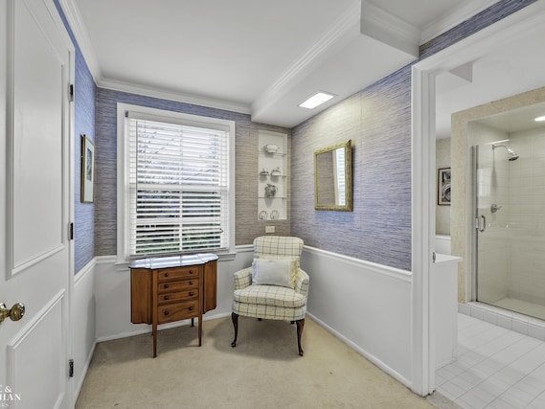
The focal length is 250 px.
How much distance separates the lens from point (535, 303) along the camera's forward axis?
3.15 meters

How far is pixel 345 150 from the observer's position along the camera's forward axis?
2.47 meters

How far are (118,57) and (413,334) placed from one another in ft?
10.4

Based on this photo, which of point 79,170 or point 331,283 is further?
point 331,283

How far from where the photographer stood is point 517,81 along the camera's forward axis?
2.42m

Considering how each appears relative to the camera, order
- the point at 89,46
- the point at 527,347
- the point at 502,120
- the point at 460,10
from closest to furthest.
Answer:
the point at 460,10 < the point at 89,46 < the point at 527,347 < the point at 502,120

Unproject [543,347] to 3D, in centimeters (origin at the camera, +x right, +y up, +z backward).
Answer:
(254, -134, -245)

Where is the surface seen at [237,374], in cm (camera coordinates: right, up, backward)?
(-28, -132, -197)

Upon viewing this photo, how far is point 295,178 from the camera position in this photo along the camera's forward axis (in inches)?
131

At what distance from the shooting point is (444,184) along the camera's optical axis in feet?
14.8

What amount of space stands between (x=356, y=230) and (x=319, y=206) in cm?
57

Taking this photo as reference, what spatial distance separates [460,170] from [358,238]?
76.4 inches

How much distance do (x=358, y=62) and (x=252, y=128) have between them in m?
1.56

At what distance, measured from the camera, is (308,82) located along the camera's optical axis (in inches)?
86.5

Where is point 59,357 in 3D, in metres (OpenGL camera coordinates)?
(-1.19, -0.85, -1.39)

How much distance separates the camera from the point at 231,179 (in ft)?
9.89

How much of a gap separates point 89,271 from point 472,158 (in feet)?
14.3

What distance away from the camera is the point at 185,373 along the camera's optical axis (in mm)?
1987

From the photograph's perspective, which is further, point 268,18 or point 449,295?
point 449,295

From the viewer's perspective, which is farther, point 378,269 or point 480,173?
point 480,173

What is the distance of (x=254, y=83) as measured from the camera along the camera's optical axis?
2.56 meters

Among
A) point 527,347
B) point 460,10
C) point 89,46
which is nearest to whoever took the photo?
point 460,10

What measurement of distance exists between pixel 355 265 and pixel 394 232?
53cm
